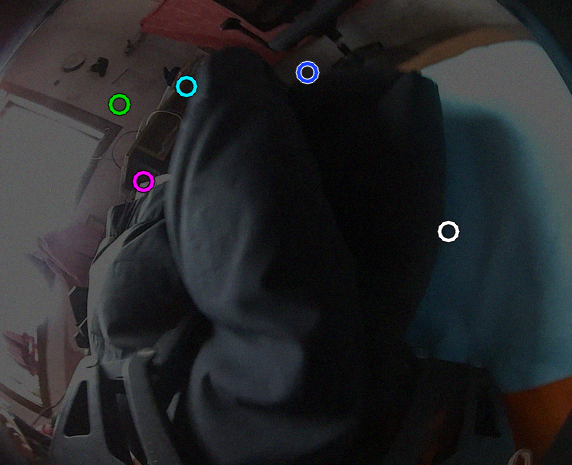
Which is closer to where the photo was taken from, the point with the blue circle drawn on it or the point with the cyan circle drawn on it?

point with the cyan circle drawn on it

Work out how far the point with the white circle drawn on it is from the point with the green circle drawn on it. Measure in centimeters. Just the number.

156.8

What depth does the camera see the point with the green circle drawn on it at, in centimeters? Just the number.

83.7

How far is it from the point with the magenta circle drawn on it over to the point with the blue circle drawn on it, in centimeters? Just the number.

127.8

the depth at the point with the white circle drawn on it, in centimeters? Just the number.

7.6

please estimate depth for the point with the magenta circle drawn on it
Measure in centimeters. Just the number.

83.2

